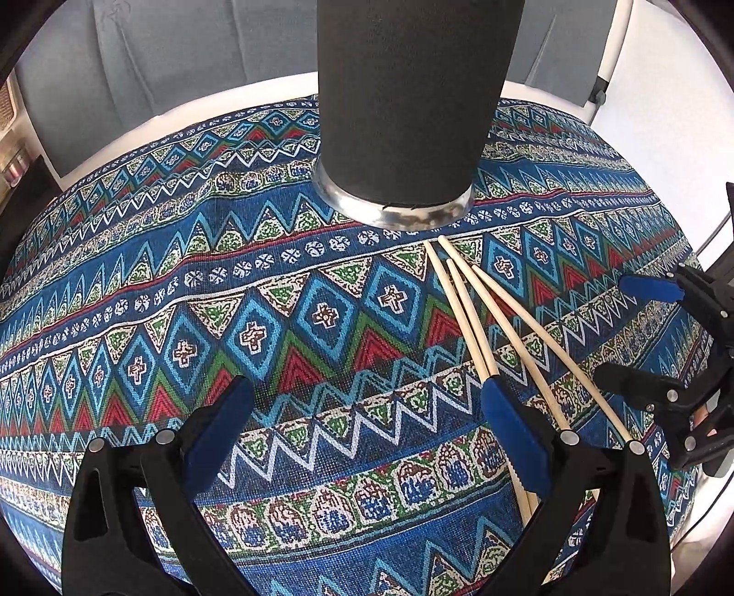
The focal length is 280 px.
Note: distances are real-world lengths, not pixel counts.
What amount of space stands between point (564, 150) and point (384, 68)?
31.0 cm

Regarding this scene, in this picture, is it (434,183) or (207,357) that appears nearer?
(207,357)

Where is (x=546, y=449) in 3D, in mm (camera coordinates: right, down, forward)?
(52, 43, 60)

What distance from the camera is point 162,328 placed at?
0.406ft

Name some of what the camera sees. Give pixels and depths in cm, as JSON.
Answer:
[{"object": "black cylindrical holder", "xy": [408, 106], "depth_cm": 10.5}, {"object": "blue patterned tablecloth", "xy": [230, 321], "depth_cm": 13.1}]

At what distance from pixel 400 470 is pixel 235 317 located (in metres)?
0.107

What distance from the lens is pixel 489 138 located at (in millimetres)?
242

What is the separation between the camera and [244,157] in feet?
0.639

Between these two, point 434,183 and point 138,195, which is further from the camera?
point 138,195

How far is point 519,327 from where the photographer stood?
0.451 ft

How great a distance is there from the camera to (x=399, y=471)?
101 mm

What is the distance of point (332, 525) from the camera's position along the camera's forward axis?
8.8 cm

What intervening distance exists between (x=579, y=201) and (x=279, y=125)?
0.989ft

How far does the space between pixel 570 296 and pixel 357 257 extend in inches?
5.58

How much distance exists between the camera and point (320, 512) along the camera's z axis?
0.091 meters

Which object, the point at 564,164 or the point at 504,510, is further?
the point at 564,164

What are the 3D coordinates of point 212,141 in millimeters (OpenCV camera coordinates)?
(-150, -153, 214)

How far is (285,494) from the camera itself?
0.093 m
